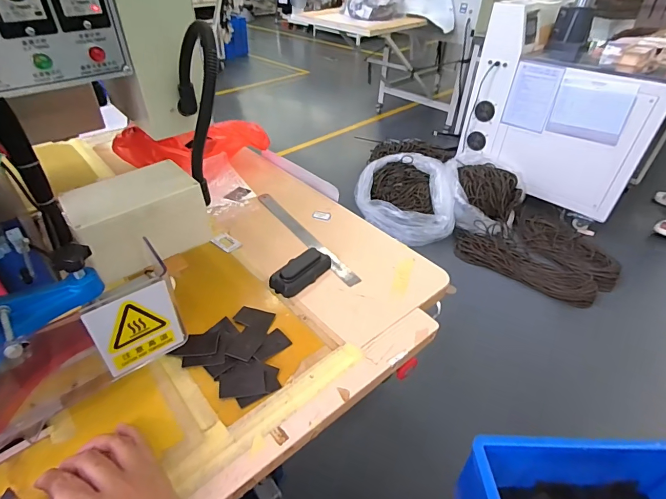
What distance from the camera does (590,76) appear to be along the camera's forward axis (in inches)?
71.27

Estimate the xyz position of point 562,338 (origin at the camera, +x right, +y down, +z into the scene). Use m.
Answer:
(1.007, 0.394, 1.744)

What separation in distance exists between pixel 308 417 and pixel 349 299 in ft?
0.665

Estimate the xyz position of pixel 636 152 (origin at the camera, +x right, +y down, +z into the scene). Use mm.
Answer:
(1351, -434, 1791)

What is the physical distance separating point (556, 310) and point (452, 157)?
3.359ft

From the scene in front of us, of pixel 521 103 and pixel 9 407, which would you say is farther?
pixel 521 103

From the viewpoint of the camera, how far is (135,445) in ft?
1.233

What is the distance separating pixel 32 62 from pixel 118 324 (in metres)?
0.337

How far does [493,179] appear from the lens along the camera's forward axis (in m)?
2.060

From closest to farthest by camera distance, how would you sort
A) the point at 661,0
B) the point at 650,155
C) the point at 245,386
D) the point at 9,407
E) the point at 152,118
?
the point at 9,407, the point at 245,386, the point at 152,118, the point at 661,0, the point at 650,155

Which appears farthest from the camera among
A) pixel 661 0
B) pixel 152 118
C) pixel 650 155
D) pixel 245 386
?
pixel 650 155

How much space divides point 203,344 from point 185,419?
0.341 ft

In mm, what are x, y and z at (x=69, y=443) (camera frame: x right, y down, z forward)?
(-286, 211, 398)

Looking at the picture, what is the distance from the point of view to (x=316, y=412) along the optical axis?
1.475 feet

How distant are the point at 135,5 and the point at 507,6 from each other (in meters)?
1.992

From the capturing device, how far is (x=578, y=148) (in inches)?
77.09

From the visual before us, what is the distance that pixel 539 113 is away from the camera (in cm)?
200.8

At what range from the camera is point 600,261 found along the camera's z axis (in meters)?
1.872

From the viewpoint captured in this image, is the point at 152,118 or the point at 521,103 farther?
the point at 521,103

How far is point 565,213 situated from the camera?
216.2cm

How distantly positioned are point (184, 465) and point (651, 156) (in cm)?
282.6

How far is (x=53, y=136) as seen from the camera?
65.0 cm

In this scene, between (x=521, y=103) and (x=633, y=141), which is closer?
(x=633, y=141)
